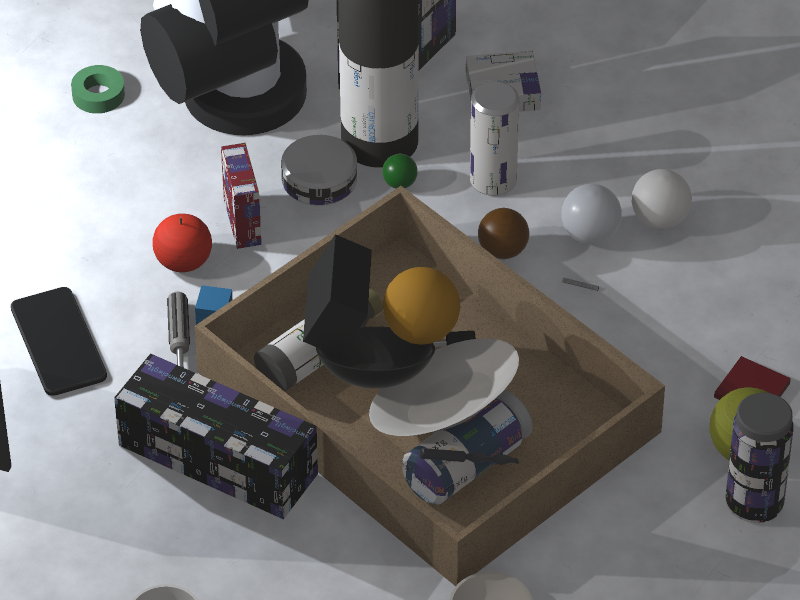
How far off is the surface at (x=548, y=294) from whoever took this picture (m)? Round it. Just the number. 3.8
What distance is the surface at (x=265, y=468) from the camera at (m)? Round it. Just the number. 3.6
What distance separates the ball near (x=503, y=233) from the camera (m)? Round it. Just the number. 3.8
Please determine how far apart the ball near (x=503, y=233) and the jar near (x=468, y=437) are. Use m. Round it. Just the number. 0.3
